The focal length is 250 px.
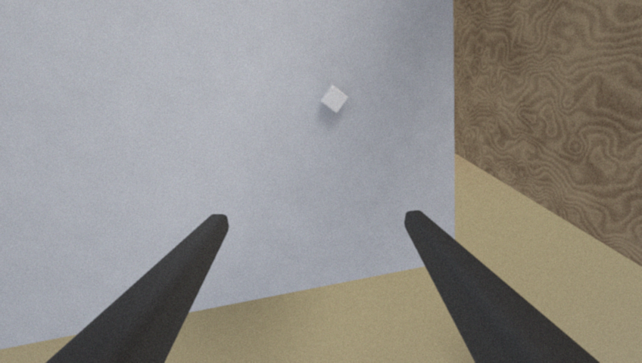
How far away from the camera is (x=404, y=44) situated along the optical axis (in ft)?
0.909

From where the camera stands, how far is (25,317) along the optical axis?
44.1 centimetres

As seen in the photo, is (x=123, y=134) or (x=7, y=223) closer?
(x=123, y=134)

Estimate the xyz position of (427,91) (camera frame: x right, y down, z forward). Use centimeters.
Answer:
(12.9, -10.9, 29.9)

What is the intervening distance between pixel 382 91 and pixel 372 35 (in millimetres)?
61

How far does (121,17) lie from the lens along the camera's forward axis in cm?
25.9

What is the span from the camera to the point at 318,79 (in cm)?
28.9

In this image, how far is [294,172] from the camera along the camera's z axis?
0.338m

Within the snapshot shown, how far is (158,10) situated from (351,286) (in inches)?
62.91

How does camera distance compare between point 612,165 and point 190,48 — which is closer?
point 190,48

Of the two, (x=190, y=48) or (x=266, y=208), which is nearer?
(x=190, y=48)

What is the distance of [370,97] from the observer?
300mm

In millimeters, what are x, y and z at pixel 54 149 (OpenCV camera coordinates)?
(-340, -41, 315)

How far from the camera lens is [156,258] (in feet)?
1.291

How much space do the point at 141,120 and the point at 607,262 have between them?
2421mm

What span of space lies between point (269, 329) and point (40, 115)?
1794mm

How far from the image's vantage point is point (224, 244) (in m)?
0.386
